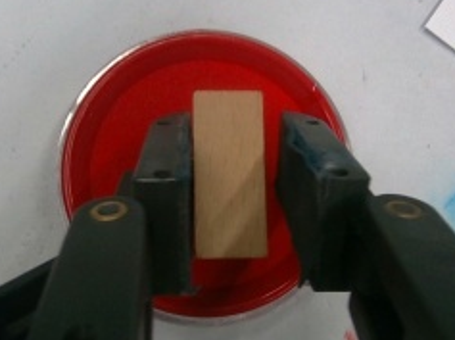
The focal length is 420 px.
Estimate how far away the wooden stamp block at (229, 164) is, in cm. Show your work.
True size ≈ 3.3 cm
Edges: (228, 90), (231, 257)
Apparent size = √((231 - 228)² + (257 - 90)²) = 167 px
Depth = focal length · true size / apparent size = 420 · 3.3 / 167 = 8.3 cm
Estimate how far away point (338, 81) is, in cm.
13.2
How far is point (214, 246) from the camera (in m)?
0.082
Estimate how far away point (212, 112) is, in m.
0.083
